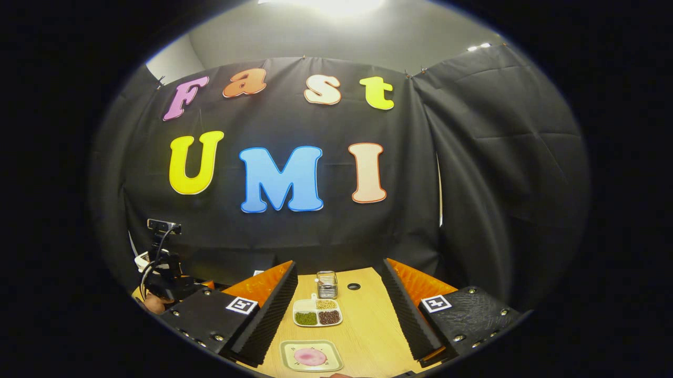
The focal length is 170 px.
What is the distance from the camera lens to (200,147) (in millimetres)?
577

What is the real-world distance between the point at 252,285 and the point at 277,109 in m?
0.82

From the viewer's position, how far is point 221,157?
0.62 m

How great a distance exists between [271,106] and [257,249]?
0.79 metres

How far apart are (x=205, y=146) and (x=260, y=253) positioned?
25.66 inches

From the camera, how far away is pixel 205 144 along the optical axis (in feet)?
1.91

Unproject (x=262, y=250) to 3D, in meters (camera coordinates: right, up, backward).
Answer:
(-0.368, -0.321, -0.725)

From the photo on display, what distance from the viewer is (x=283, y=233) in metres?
0.75

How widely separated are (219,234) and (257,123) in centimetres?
62.9

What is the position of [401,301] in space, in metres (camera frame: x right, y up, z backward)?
(0.043, -0.083, -0.085)

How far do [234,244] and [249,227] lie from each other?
0.14 meters

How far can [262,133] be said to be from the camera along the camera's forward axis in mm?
679

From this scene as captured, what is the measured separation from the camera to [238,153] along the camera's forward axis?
651 mm

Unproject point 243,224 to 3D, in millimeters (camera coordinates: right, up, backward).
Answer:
(-443, -167, -689)

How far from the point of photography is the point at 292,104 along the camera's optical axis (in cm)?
69.8

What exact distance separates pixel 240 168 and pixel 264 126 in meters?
0.25

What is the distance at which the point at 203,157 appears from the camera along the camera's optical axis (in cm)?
58.6

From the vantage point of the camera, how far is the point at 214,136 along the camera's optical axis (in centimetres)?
59.4
